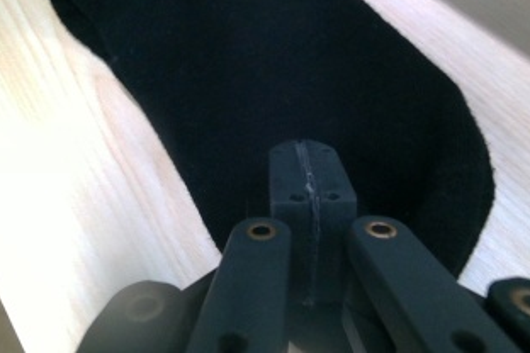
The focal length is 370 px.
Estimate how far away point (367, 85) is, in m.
0.11
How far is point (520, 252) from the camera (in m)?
0.10
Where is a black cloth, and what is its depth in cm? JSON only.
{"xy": [257, 60], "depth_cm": 11.4}
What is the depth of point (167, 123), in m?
0.12
